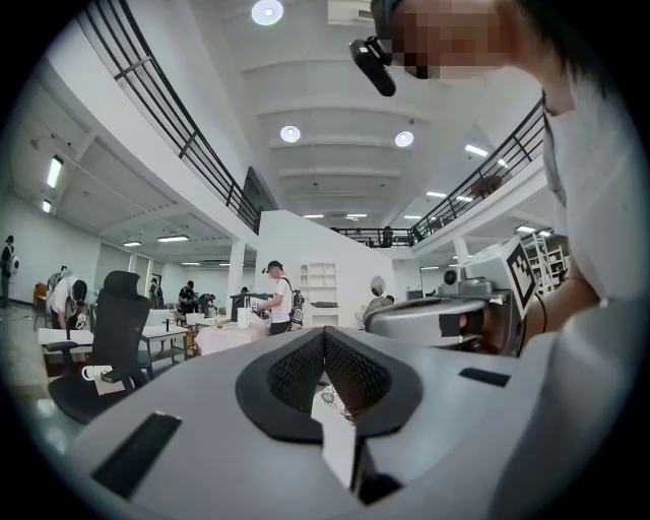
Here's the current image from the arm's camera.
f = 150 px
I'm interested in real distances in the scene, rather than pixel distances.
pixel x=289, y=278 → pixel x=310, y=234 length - 1.35 m
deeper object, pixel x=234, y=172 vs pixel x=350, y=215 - pixel x=350, y=215
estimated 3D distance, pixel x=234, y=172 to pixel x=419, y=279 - 7.66 m
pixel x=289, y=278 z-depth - 3.81 m
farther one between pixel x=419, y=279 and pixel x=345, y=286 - pixel x=419, y=279
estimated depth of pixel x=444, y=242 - 3.93 m
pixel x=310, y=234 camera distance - 4.22 m
